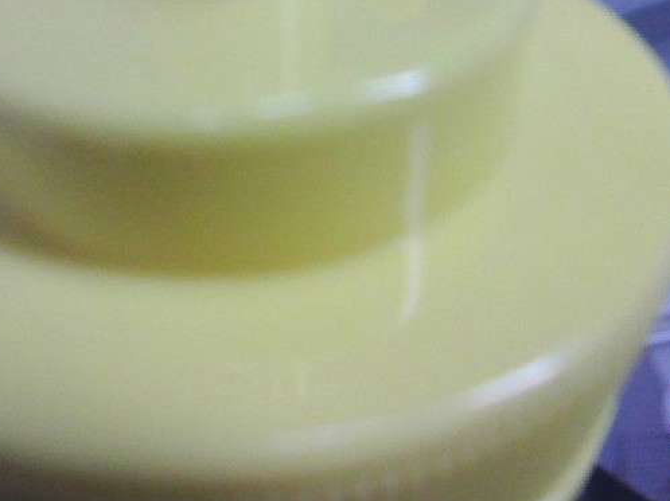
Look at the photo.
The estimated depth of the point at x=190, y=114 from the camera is 0.069m.
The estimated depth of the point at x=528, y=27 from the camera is 0.089m.
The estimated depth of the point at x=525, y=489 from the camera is 0.068m.
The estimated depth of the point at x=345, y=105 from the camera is 0.075m.
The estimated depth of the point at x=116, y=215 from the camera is 0.069m.
